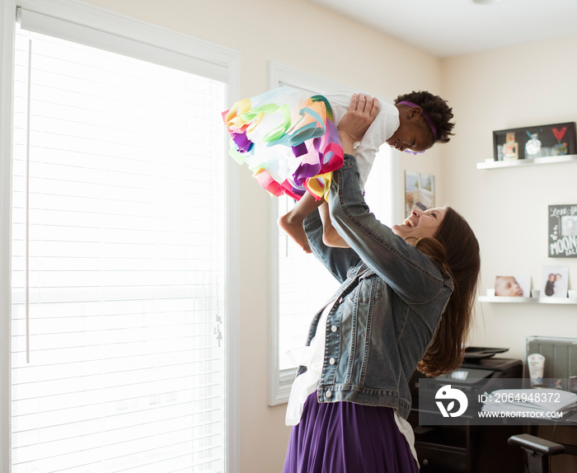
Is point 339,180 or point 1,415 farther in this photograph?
point 1,415

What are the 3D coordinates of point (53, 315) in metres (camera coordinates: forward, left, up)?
(1.96, 0.83, -0.28)

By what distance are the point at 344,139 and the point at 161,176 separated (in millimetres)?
1241

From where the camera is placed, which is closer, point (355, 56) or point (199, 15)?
point (199, 15)

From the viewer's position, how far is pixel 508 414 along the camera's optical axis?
279cm

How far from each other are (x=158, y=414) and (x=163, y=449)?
0.15 metres

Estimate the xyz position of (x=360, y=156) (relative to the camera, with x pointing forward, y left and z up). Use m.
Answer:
(1.28, -0.17, 0.18)

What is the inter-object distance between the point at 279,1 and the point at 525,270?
2.32m

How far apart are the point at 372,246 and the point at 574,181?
9.24 feet

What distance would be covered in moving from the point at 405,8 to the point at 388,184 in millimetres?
1069

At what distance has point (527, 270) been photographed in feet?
12.1

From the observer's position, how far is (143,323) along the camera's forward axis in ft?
7.30

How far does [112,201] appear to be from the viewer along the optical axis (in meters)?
2.14

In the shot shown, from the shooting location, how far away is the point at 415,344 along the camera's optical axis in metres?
1.40

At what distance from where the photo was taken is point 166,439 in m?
2.30

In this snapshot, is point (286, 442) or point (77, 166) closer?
point (77, 166)

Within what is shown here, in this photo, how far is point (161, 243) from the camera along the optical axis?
2.30 metres

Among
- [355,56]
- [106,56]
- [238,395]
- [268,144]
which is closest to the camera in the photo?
[268,144]

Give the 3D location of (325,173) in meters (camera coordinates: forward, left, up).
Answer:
(1.19, -0.08, 0.13)

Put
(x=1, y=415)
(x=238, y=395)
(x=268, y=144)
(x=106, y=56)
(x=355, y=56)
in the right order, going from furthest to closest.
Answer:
1. (x=355, y=56)
2. (x=238, y=395)
3. (x=106, y=56)
4. (x=1, y=415)
5. (x=268, y=144)

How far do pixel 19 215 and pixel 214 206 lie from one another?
2.81 ft

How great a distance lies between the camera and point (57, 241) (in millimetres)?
1975

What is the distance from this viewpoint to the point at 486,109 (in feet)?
12.7
